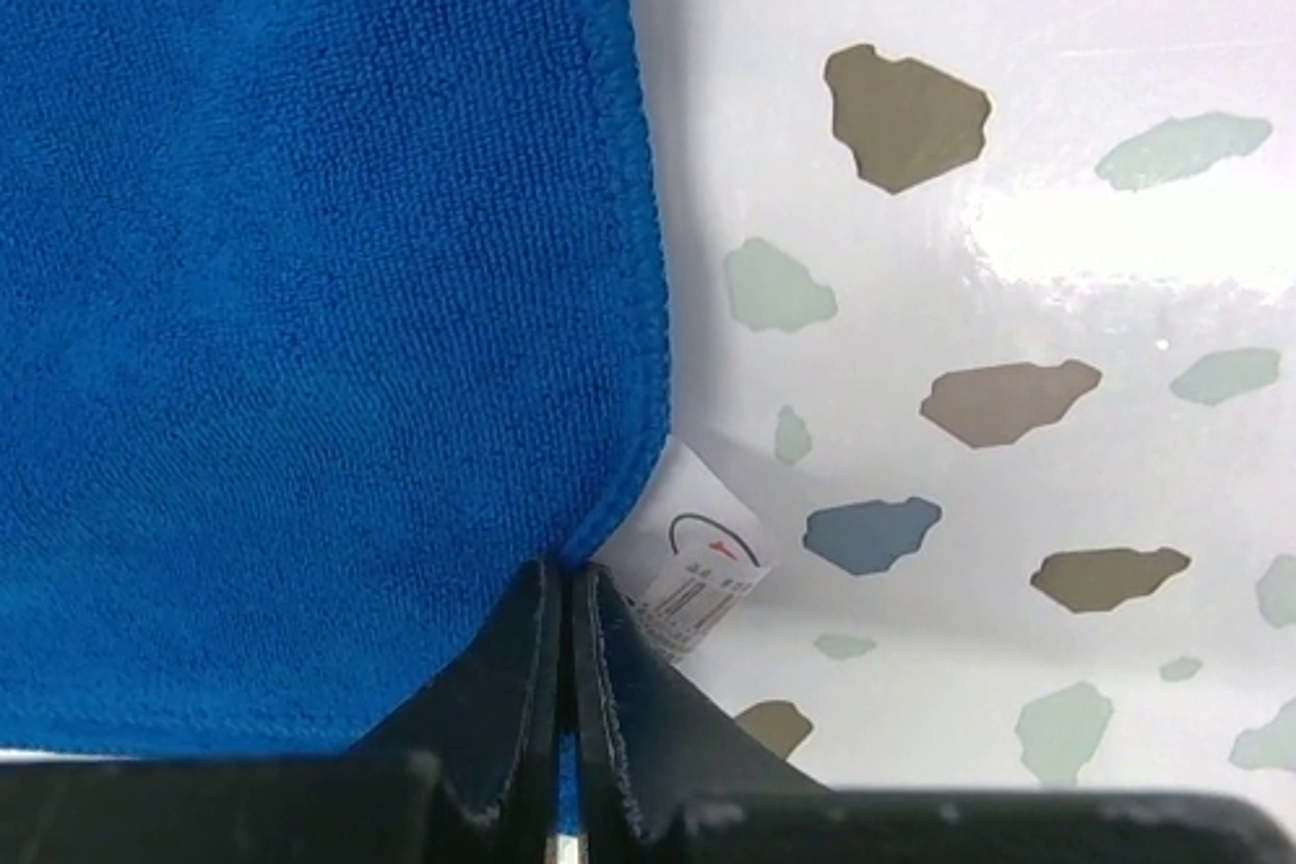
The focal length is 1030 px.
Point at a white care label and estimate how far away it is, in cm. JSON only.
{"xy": [693, 553], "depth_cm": 15.3}
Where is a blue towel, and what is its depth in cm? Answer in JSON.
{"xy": [196, 300], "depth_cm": 14.3}
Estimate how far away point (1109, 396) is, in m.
0.128
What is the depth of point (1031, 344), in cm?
12.7
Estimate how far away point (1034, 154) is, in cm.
11.6
